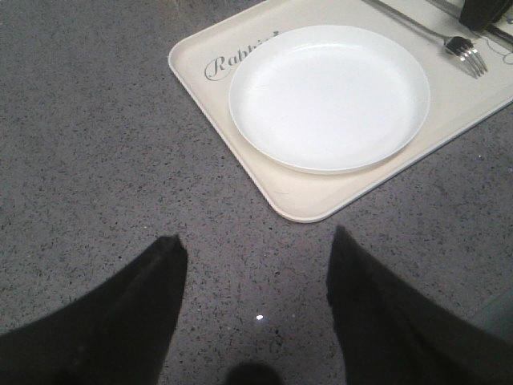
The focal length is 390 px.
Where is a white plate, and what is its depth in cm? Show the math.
Location: (329, 99)
Edges: (229, 99), (429, 99)
Size in pixels = 429 − 229 = 200 px
Actual size ≈ 18.2 cm
Distance = focal length × actual size / size in pixels = 390 × 18.2 / 200 = 35.5 cm
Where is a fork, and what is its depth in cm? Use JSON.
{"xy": [458, 46], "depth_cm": 39.3}
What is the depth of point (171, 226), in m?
0.330
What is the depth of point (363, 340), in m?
0.093
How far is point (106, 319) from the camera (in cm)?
7.5
